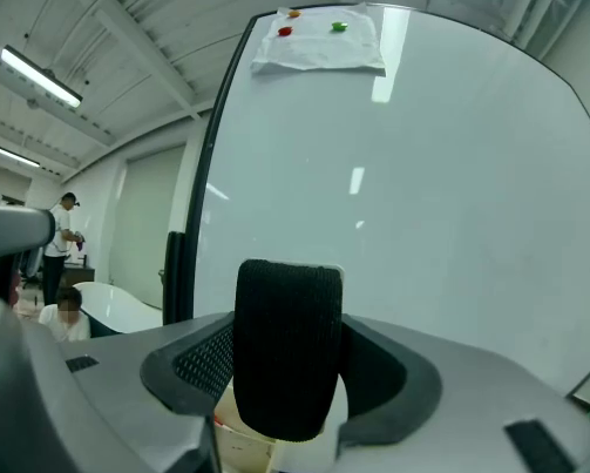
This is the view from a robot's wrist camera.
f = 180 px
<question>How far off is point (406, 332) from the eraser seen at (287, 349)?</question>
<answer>60mm.</answer>
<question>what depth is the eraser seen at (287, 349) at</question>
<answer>85mm.</answer>
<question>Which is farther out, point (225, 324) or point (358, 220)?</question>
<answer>Point (358, 220).</answer>
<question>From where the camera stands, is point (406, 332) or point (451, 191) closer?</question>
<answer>Point (406, 332).</answer>
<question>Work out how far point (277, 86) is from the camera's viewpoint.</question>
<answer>195mm.</answer>
